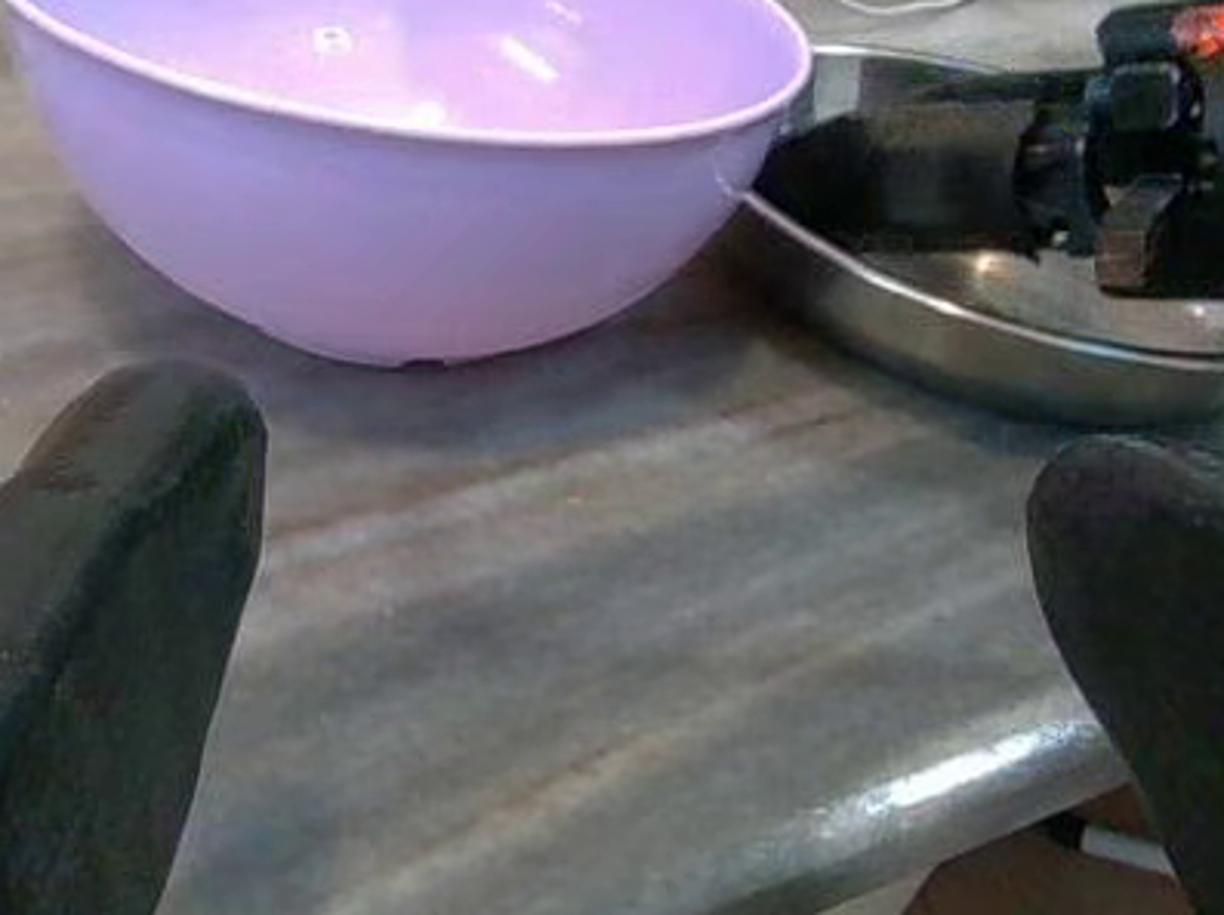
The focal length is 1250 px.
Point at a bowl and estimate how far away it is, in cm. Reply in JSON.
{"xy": [454, 87], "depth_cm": 28.8}
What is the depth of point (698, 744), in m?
0.171
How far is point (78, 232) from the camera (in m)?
0.254
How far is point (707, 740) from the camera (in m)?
0.172
